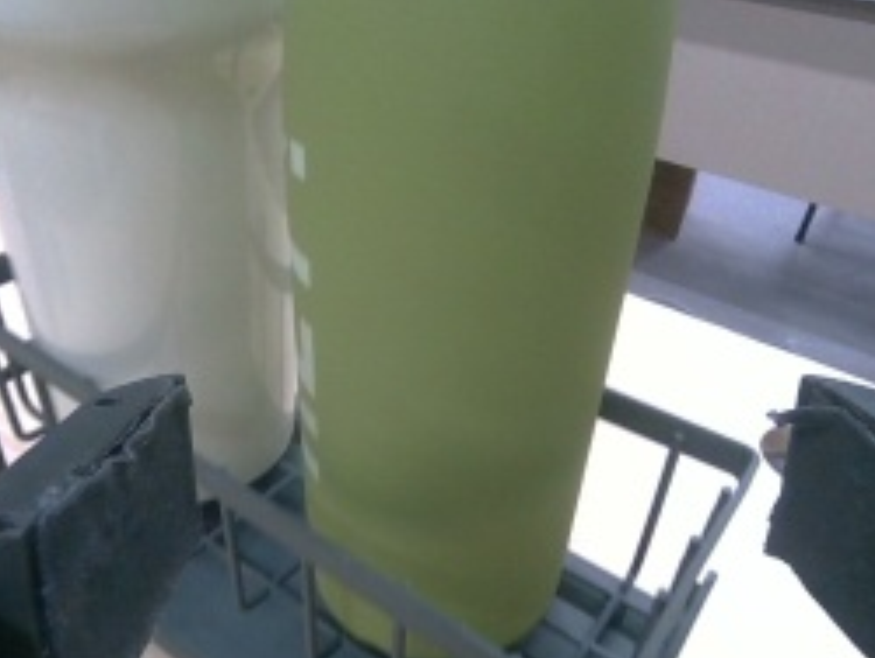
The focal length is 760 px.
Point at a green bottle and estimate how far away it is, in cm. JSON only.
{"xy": [477, 50], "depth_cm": 10.7}
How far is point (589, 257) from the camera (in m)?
0.132
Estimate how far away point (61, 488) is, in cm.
6.9
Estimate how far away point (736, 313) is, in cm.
174.8
